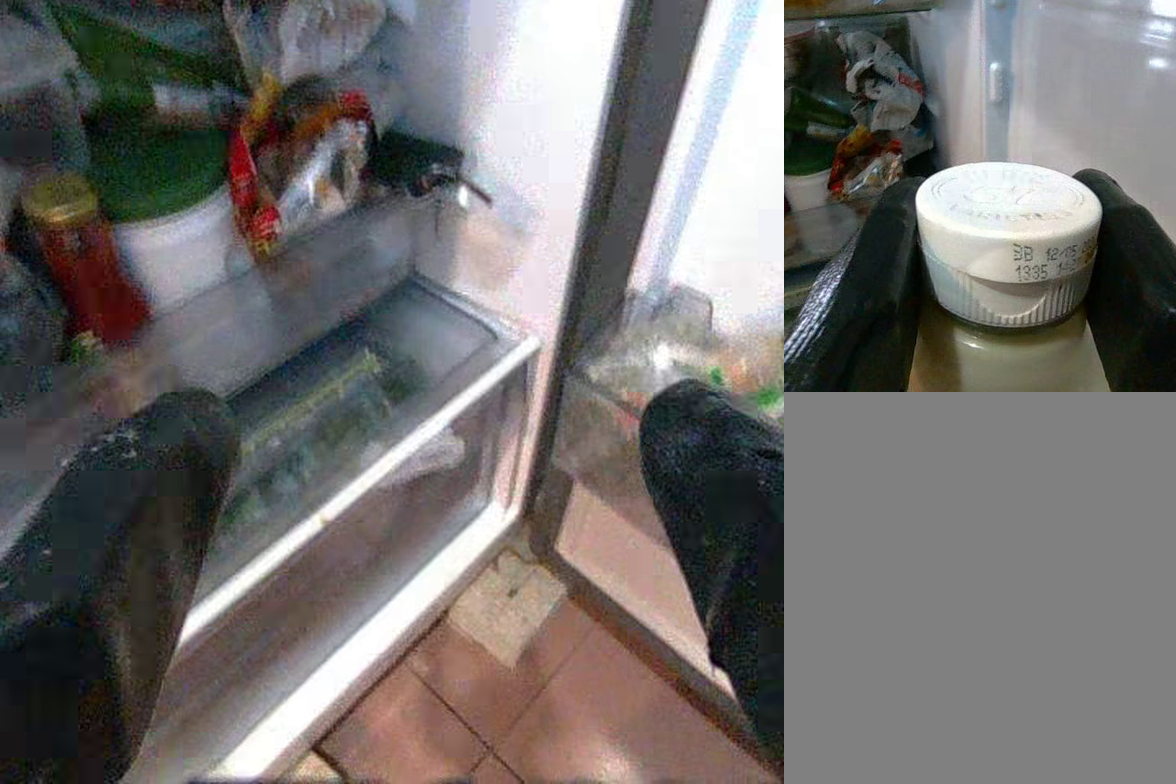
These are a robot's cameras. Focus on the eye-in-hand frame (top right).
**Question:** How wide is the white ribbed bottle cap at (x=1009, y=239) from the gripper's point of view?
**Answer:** Approximately 1.3 inches

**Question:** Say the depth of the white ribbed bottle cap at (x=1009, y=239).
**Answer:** Approximately 2.3 inches

